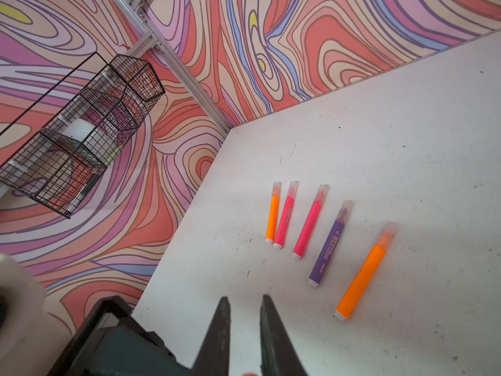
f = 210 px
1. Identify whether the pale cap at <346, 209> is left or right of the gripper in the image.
right
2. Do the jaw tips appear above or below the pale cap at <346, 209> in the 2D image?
below
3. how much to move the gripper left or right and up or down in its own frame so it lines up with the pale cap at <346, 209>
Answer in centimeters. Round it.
right 16 cm; down 10 cm
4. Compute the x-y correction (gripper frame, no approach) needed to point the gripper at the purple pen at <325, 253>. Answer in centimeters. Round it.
right 12 cm; down 14 cm
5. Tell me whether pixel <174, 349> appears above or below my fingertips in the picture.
below
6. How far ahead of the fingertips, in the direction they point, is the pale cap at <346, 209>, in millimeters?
234 mm
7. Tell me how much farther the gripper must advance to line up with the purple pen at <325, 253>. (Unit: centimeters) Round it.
18 cm
